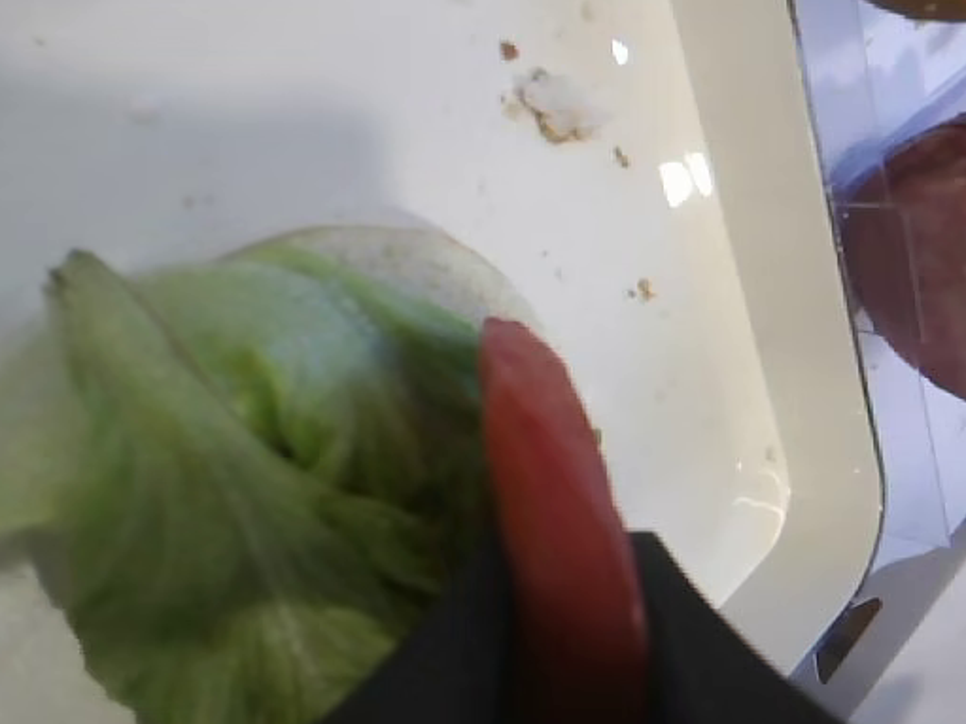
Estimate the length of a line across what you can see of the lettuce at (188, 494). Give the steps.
Actual size ≈ 6.6 cm
Opposite edges: (67, 617), (396, 285)
Size in the image = √((396 − 67)² + (617 − 285)²) = 467 px
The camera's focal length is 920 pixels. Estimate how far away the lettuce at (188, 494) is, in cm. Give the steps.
Depth = focal length × actual size / size in the image = 920 × 6.6 / 467 = 13.0 cm
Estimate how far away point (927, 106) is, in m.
0.279
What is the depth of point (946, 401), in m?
0.324
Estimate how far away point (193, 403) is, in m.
0.116
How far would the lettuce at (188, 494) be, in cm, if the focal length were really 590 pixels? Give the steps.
Depth = focal length × actual size / size in the image = 590 × 6.6 / 467 = 8.3 cm
